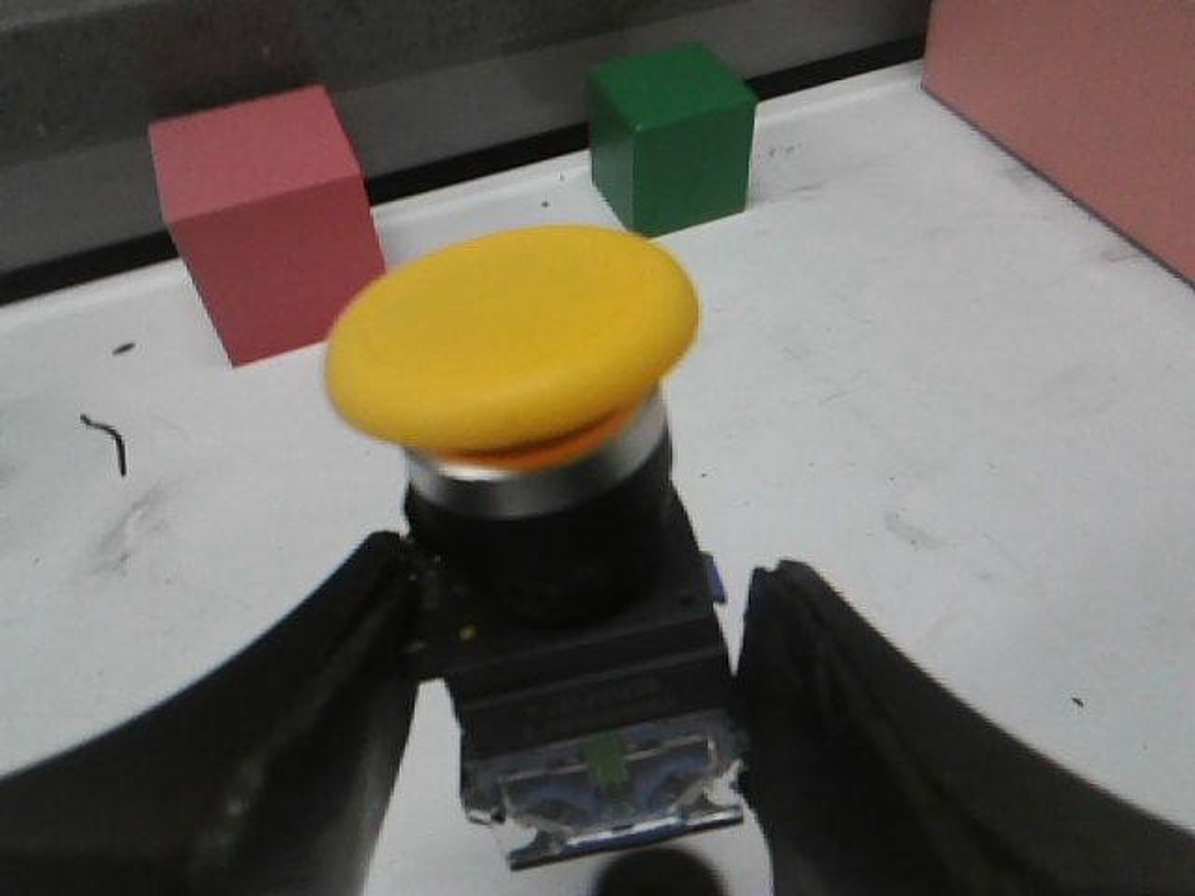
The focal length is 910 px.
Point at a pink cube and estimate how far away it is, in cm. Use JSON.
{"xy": [258, 176], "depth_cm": 28.7}
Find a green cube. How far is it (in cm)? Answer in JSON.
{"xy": [669, 111], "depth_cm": 32.6}
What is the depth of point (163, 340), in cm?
32.8
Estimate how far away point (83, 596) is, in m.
0.257
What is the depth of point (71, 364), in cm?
32.1
